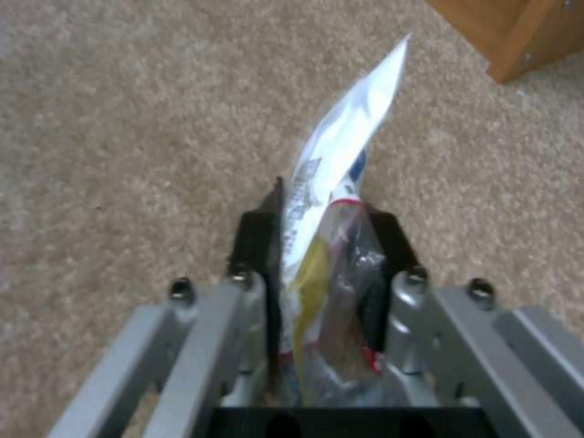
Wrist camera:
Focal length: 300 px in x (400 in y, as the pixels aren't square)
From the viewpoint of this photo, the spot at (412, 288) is 8cm away.
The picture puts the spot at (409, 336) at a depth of 8cm.
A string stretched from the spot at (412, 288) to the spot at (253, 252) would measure 5cm.
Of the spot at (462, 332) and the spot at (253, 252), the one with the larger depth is the spot at (253, 252).
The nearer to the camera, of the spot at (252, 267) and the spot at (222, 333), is the spot at (222, 333).
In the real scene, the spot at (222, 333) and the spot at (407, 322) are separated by 5cm, point to point.
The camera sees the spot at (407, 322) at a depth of 8cm.
